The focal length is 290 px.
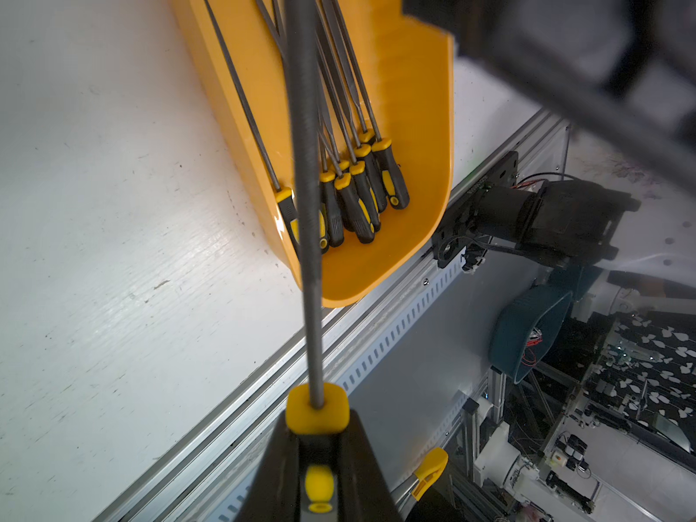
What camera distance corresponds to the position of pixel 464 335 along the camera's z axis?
0.56 metres

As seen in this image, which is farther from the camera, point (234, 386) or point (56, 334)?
point (234, 386)

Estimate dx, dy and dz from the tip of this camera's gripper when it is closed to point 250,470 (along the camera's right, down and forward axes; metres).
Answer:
(-0.093, 0.153, 0.200)

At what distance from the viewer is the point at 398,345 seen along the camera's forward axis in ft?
1.36

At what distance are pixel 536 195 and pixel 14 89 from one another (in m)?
0.45

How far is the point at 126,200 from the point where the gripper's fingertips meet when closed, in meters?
0.16

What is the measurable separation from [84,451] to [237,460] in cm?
13.5

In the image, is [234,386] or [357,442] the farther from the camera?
[234,386]

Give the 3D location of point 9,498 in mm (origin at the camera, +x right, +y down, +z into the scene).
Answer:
(-211, 139, 166)

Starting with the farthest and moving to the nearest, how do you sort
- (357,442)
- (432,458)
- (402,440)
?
(432,458) > (402,440) > (357,442)

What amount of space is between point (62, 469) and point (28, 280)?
0.422 ft

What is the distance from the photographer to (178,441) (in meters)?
0.23

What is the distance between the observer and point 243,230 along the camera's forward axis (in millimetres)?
214

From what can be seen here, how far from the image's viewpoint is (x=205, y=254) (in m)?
0.20

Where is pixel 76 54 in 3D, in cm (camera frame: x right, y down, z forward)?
(-13.1, -9.4, 12.9)

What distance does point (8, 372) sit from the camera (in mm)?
148

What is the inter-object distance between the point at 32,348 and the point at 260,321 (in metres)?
0.14

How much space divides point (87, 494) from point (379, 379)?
315mm

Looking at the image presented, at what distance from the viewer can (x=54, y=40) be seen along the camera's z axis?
0.404ft

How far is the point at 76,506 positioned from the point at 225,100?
27.9 cm

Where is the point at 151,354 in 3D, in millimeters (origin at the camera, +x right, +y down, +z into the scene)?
(-140, 62, 197)

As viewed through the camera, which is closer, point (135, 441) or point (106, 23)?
point (106, 23)

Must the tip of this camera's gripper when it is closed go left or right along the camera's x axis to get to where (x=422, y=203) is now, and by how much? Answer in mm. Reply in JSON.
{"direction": "right", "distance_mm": 73}

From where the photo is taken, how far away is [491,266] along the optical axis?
53.9 cm

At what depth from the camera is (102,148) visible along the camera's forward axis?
14.6 cm

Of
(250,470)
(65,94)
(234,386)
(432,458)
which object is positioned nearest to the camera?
(65,94)

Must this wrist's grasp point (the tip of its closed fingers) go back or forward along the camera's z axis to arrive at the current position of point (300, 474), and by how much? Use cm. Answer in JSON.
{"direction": "back", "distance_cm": 1.8}
